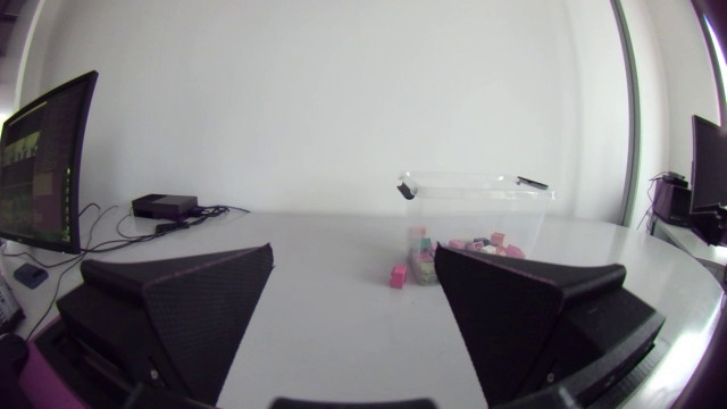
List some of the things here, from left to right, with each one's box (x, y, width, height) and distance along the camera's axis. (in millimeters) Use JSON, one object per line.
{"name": "clear plastic container", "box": [399, 172, 156, 113], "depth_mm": 373}
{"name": "colored block", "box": [417, 262, 21, 22], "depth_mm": 411}

